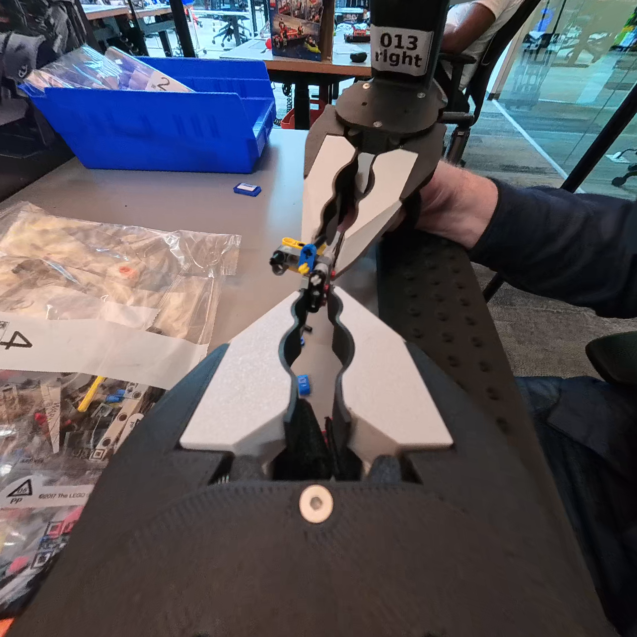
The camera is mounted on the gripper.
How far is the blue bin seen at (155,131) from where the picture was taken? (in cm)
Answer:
approx. 37.3 cm
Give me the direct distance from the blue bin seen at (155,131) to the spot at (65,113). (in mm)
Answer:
approx. 112 mm
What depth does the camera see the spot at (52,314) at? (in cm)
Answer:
approx. 21.8 cm
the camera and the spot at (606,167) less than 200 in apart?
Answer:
yes
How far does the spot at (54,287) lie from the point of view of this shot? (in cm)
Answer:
approx. 23.0 cm
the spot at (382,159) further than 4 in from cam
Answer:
yes
